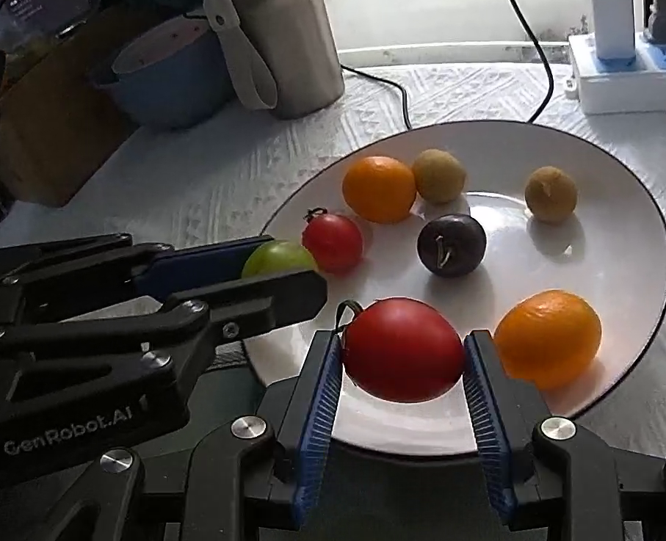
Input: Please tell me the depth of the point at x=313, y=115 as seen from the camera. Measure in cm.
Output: 34.4 centimetres
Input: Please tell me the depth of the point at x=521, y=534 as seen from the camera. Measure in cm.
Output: 11.9 centimetres
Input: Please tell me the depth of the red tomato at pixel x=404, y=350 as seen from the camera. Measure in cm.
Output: 11.3 centimetres
